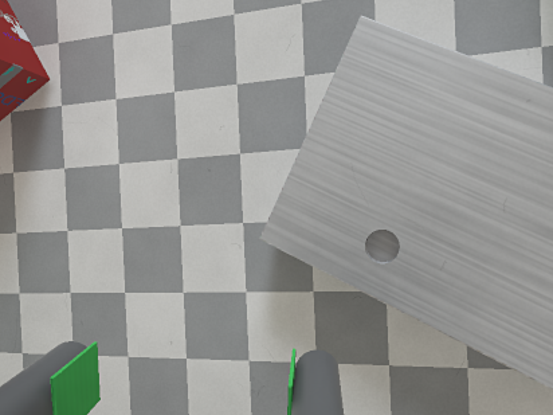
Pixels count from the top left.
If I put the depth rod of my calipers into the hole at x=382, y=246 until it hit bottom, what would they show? Approximately 0.2 inches
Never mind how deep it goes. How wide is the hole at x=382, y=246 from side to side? Approximately 0.4 inches
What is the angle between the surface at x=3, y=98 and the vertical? Approximately 0 degrees
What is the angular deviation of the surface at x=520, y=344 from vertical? Approximately 90 degrees
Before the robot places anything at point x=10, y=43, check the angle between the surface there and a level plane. Approximately 90 degrees
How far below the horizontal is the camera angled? Approximately 72 degrees
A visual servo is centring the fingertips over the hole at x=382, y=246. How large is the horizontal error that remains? Approximately 2.2 inches
